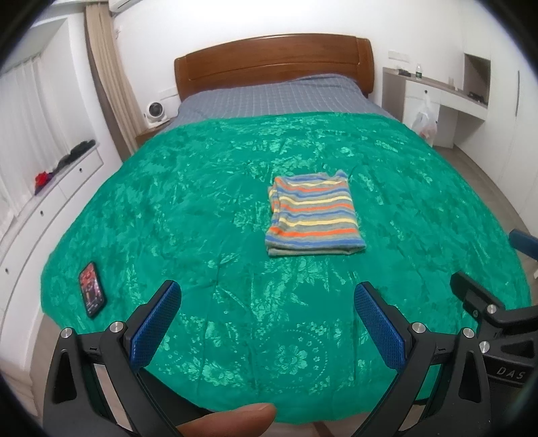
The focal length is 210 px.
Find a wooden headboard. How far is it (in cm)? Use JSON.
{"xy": [264, 60], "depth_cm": 138.9}
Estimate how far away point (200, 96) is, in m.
1.48
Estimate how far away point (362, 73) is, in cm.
135.1
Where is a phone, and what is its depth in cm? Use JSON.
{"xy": [98, 294], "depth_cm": 33.7}
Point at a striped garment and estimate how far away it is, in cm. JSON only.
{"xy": [314, 220], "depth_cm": 40.6}
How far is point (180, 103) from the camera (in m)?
1.77
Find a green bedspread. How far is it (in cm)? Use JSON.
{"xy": [260, 328], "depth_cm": 28.9}
